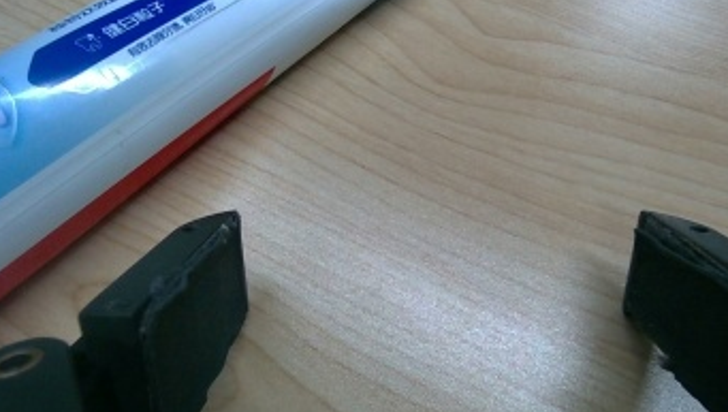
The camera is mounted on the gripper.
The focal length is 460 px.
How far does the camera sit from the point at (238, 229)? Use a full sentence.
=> From the lens, the point at (238, 229) is about 8.8 cm away.
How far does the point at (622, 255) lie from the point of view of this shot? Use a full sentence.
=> From the viewpoint of this photo, the point at (622, 255) is 10.3 cm away.
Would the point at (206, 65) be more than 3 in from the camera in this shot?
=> yep
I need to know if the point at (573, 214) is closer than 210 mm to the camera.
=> yep
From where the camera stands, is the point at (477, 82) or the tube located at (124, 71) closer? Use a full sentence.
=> Of the point at (477, 82) and the tube located at (124, 71), nearest the camera position is the tube located at (124, 71).
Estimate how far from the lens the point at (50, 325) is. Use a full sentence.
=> Measured from the camera, the point at (50, 325) is 10.5 cm away.
